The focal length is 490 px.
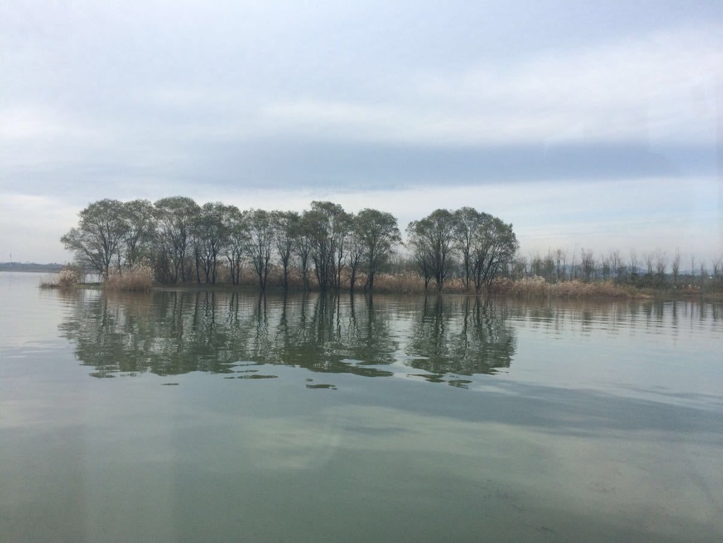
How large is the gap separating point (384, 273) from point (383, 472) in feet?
148

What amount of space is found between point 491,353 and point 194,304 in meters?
15.8

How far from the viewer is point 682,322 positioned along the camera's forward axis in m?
17.2

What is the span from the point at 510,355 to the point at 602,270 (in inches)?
2226

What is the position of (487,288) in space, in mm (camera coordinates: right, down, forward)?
(11716, 1602, 45438)

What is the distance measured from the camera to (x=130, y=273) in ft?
102

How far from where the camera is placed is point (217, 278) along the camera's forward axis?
52469 mm

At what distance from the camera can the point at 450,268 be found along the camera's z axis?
49.6 meters

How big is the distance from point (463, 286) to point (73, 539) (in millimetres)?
47182

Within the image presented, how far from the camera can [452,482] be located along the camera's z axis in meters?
3.52

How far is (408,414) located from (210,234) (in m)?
46.2

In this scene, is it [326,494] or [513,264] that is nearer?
[326,494]

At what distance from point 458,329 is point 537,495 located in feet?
33.0

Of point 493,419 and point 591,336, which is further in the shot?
point 591,336

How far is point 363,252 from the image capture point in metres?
48.2

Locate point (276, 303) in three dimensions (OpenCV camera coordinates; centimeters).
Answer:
(-437, 162, 2500)

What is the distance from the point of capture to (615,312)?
22.5 metres

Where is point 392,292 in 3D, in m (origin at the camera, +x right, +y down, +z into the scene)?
(2.92, 1.96, 45.88)

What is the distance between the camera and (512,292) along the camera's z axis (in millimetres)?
41812

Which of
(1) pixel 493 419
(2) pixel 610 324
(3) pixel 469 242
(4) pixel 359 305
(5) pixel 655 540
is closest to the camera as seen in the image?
(5) pixel 655 540

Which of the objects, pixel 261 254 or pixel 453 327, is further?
pixel 261 254

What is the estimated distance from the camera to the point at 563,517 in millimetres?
3072

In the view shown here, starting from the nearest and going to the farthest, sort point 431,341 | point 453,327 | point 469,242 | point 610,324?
point 431,341 → point 453,327 → point 610,324 → point 469,242
